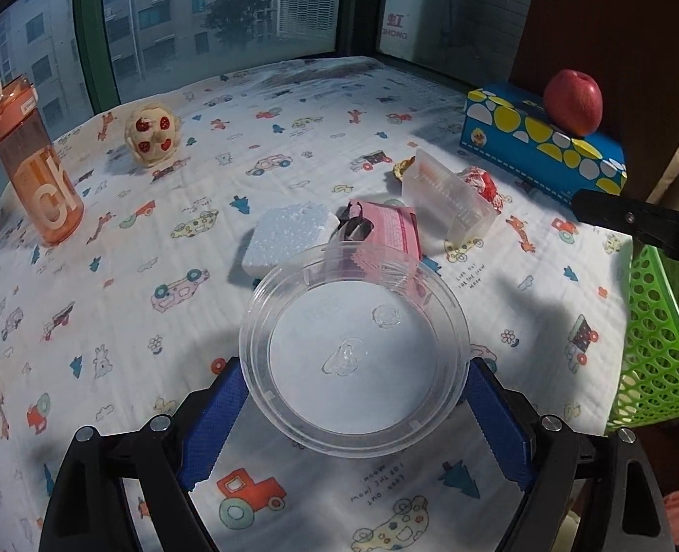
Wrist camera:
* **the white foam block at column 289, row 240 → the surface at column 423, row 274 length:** 0.106 meters
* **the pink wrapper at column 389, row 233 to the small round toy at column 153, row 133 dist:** 0.310 meters
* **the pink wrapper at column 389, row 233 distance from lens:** 0.229 meters
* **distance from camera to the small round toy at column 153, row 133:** 0.287 meters
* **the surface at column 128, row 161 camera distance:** 0.341 meters
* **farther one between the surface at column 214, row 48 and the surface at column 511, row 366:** the surface at column 214, row 48
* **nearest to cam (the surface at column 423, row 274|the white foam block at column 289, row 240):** the surface at column 423, row 274
